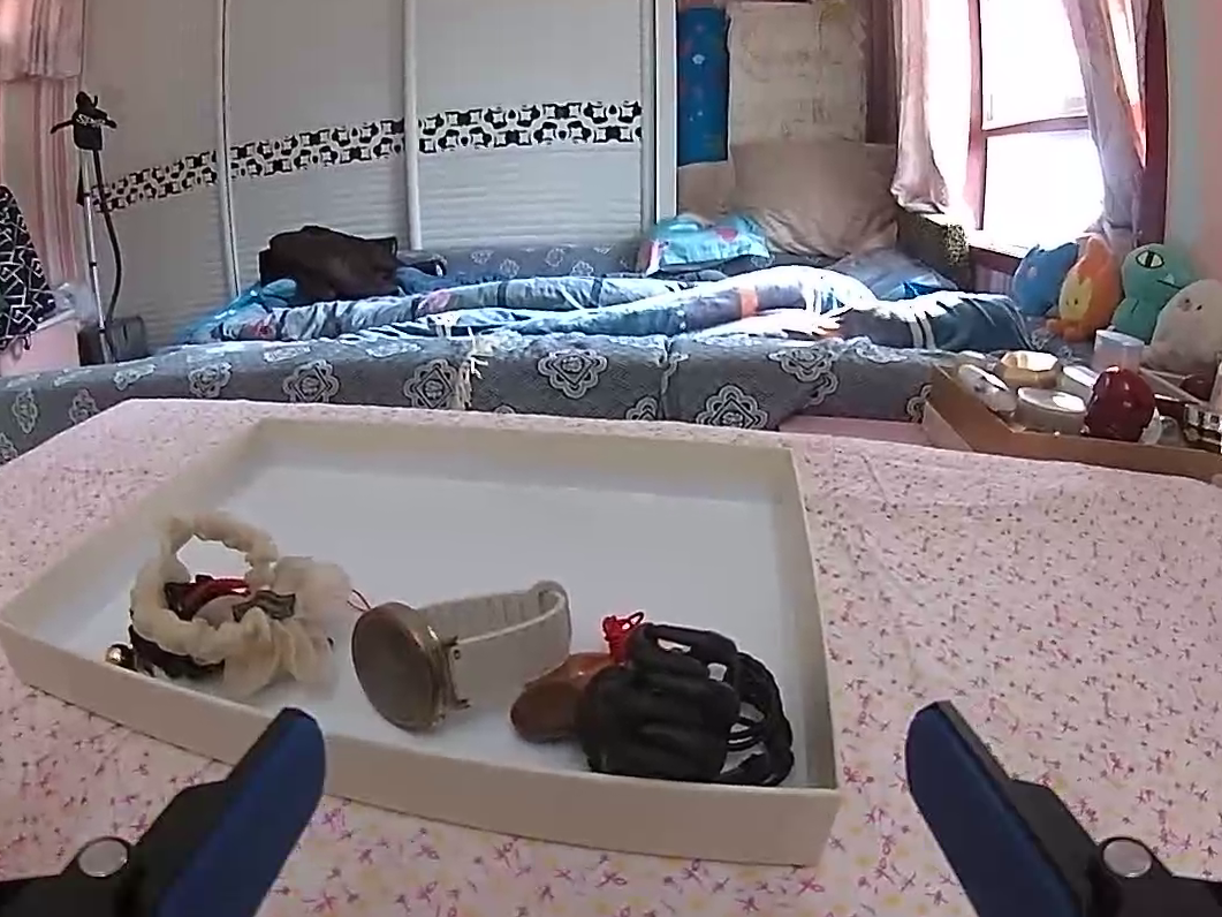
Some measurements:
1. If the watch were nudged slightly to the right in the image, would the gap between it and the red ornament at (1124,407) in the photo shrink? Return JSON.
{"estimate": "yes"}
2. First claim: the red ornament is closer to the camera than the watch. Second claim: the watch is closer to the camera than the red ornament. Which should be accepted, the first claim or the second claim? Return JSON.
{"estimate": "the second claim"}
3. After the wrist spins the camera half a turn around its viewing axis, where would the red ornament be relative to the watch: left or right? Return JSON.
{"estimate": "left"}
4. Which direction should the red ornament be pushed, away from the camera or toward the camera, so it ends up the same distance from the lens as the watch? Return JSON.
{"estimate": "toward the camera"}
